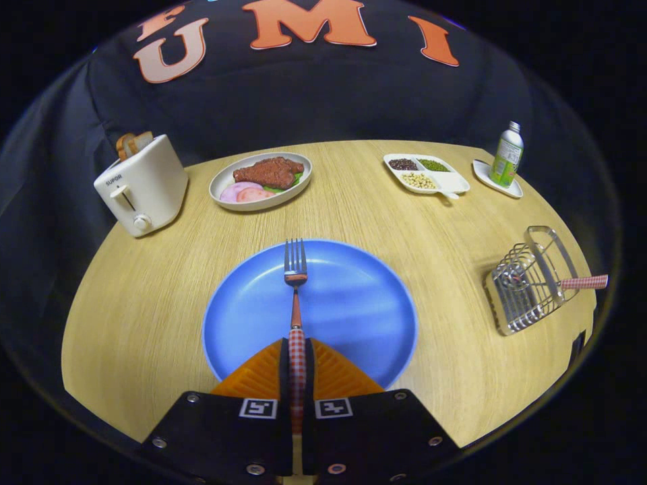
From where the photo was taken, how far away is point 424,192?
0.351 meters

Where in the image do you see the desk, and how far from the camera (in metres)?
[143,303], 0.216 metres

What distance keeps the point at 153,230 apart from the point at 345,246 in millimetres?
345

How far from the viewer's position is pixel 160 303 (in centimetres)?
21.8

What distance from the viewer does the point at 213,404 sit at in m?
0.053

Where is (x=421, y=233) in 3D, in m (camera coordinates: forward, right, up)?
(0.291, 0.139, 0.016)

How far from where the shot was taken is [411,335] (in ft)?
0.560

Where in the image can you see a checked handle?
(585, 282)

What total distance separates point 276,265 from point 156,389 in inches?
8.94

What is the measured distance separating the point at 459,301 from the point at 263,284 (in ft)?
0.737

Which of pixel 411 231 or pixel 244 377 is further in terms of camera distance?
pixel 411 231

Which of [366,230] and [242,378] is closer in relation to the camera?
[242,378]

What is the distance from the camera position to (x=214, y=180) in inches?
14.95

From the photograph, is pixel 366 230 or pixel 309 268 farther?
pixel 366 230

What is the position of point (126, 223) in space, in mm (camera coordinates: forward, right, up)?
(278, -351, 45)

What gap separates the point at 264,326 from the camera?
0.195m

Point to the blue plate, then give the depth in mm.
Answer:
(359, 316), 201 mm

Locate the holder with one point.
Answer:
[524,286]

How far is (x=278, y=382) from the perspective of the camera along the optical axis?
0.277ft

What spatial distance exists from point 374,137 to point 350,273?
0.583 metres

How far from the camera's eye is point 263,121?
54.6cm
